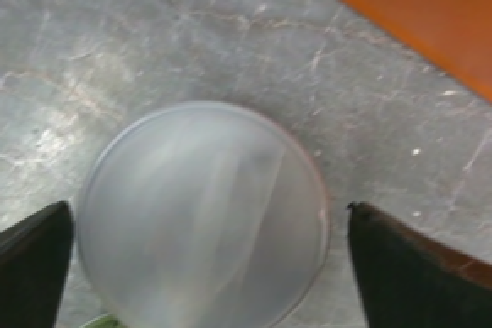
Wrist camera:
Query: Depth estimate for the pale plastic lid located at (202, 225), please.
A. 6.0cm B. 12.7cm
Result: B
